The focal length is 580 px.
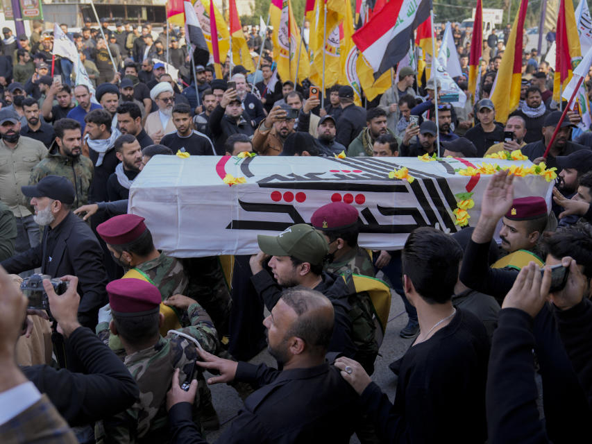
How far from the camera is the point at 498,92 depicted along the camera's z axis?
7.80m

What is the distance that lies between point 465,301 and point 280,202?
153 cm

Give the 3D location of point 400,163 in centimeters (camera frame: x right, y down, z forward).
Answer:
(86, -48, 479)

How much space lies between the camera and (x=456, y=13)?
42735 millimetres

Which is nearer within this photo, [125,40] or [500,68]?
[500,68]

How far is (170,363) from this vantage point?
268 centimetres

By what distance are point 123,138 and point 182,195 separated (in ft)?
6.74

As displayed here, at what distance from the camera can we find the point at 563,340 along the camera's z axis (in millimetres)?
2150

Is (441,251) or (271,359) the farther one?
(271,359)

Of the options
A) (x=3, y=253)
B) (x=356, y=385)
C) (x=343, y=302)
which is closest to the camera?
(x=356, y=385)

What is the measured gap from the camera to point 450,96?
25.5 feet

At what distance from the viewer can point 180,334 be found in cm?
286

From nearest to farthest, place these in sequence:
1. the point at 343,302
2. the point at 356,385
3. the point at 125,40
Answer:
the point at 356,385 → the point at 343,302 → the point at 125,40

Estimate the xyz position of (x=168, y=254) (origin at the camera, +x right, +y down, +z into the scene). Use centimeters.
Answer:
(-90, 23, 412)

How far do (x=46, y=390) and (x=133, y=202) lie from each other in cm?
211

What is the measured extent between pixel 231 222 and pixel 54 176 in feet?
4.17

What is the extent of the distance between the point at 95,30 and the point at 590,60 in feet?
55.1

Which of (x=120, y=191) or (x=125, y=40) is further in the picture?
(x=125, y=40)

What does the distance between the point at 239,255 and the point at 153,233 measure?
70 cm

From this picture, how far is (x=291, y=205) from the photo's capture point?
13.7 ft

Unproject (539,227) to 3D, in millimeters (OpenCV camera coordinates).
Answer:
(1625, 39, 3870)

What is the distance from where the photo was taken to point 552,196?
4.41m

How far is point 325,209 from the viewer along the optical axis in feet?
12.3
